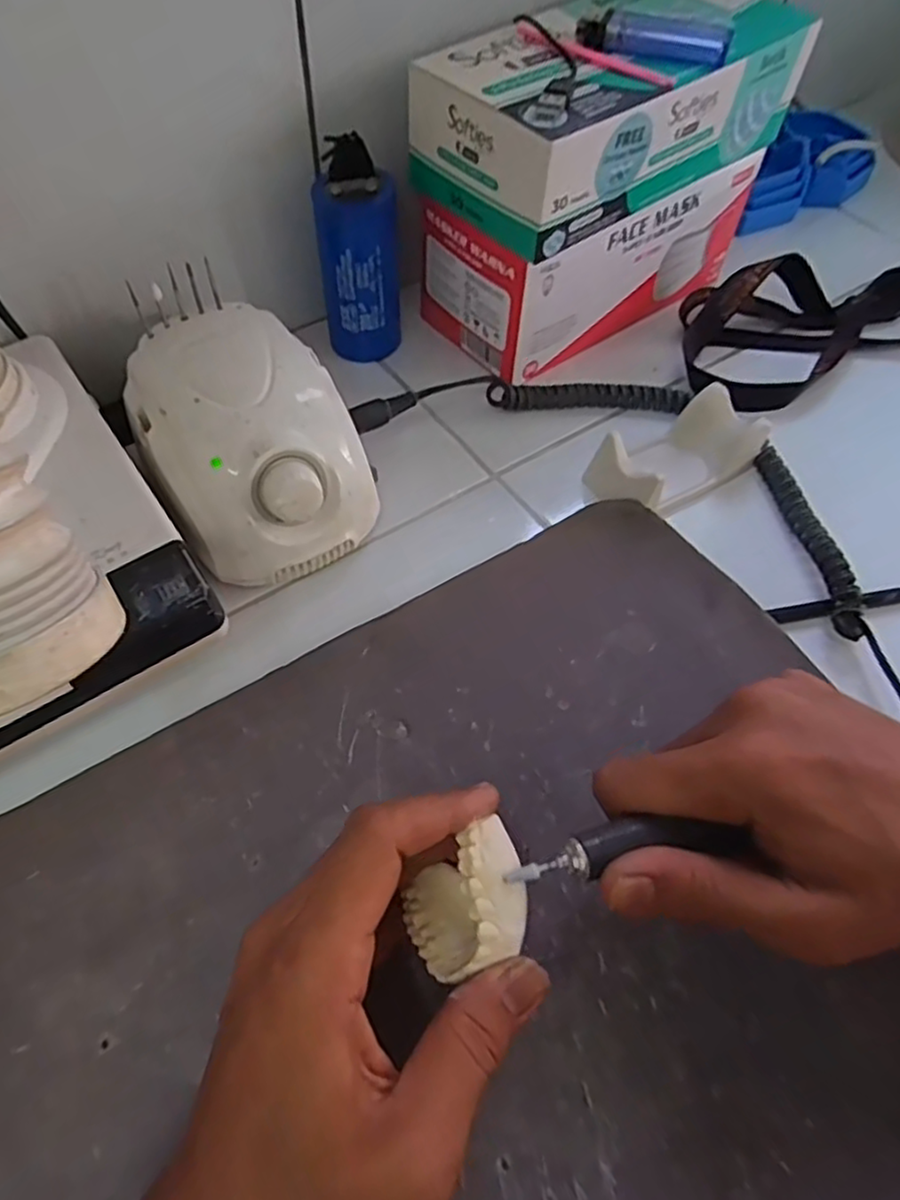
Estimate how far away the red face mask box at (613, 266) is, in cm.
46.2
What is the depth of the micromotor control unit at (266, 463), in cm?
37.1
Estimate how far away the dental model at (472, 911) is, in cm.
24.3
